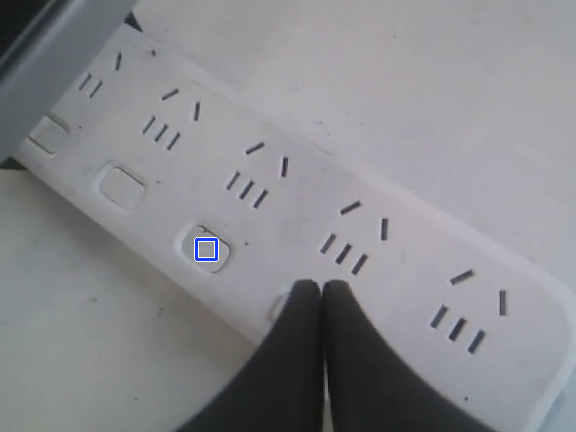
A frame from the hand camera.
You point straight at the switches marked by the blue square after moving 3 cm to the left and 0 cm up.
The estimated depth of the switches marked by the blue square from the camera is 16 cm.
